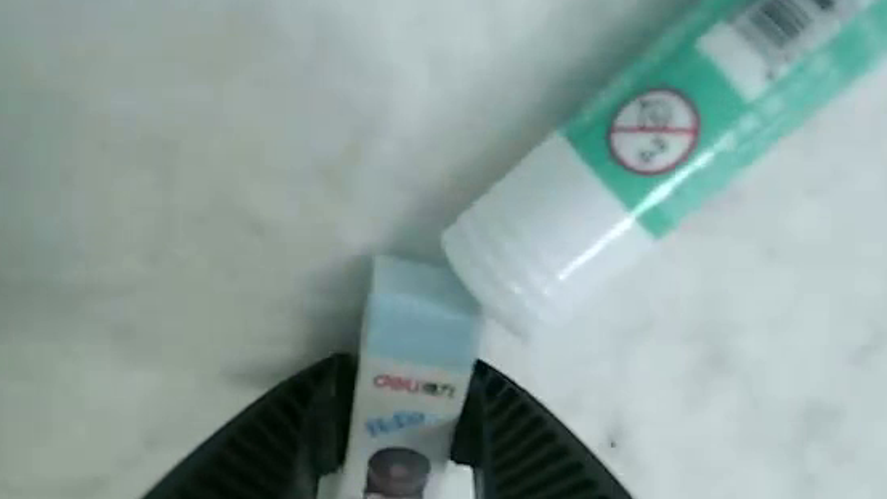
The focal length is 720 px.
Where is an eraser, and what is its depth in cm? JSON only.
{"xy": [400, 440], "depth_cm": 13.0}
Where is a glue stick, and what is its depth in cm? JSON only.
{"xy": [660, 133], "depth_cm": 11.2}
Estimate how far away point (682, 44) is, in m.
0.112
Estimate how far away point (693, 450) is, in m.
0.167
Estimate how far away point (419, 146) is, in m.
0.129
